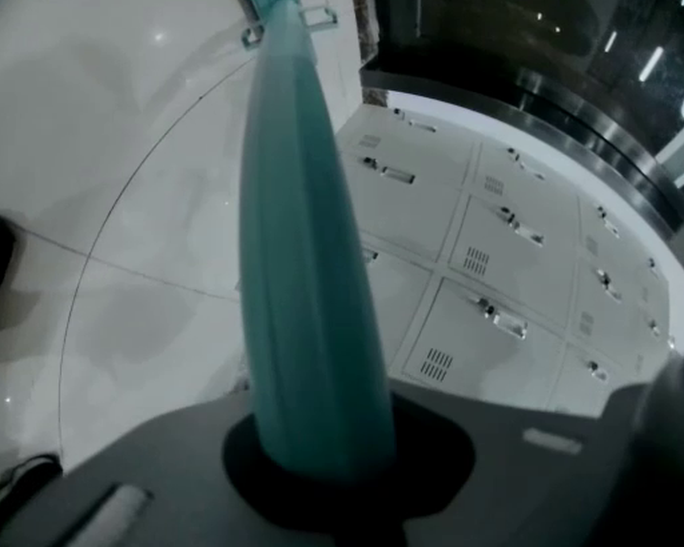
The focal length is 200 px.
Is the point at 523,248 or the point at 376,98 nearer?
the point at 523,248

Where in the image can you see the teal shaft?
(303, 251)

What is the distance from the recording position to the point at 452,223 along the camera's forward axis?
1.655 ft

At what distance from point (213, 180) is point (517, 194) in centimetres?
83.5

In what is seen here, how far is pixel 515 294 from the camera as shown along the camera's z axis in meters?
0.427

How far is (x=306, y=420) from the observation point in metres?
0.055

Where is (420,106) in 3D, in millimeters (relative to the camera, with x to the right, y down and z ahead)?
(297, -640, 618)

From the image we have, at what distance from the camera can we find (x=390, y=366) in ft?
1.413

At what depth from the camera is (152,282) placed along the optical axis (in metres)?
0.304

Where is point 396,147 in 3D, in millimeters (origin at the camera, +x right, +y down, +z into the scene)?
(181, -424, 606)

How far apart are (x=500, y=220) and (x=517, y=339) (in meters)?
0.328

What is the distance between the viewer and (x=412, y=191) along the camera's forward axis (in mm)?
549

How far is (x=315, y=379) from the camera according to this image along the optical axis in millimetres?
59

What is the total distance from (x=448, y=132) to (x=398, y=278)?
0.590m

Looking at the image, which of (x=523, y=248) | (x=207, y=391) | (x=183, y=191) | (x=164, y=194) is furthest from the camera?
(x=207, y=391)

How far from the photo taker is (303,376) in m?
0.059

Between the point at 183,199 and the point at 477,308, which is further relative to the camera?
the point at 477,308

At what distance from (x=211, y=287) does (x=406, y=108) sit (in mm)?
920
